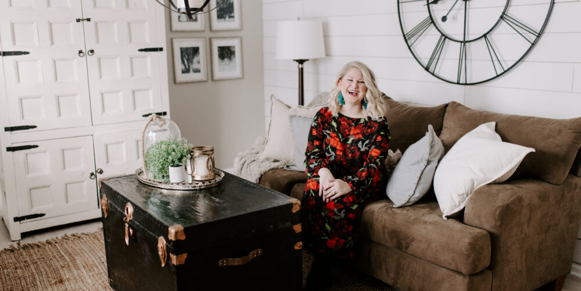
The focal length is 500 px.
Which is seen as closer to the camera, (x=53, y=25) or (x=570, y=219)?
(x=570, y=219)

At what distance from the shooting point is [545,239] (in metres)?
2.35

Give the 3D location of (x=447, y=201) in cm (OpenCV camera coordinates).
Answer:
(72, 25, 229)

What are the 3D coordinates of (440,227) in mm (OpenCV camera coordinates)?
(658, 359, 2199)

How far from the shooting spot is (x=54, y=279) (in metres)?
2.82

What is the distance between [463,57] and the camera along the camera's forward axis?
10.0ft

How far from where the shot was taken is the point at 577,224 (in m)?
2.51

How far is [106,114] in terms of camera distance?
3625 millimetres

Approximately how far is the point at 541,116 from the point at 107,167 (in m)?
2.91

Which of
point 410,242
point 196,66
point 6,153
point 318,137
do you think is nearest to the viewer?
point 410,242

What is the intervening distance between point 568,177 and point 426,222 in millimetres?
806

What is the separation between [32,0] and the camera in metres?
3.24

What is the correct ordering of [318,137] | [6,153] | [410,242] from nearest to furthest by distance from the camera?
1. [410,242]
2. [318,137]
3. [6,153]

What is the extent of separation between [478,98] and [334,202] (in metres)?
1.19

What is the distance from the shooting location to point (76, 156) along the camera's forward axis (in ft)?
11.7

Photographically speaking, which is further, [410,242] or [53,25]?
[53,25]

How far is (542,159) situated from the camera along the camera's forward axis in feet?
7.86

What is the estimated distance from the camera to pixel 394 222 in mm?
2369

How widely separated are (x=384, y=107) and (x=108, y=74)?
2058mm

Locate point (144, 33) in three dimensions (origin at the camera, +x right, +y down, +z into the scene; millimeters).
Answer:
(-1078, -825, 3686)

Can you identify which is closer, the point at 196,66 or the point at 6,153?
the point at 6,153

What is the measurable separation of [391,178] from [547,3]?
1227 mm

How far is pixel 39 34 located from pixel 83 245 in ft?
4.65
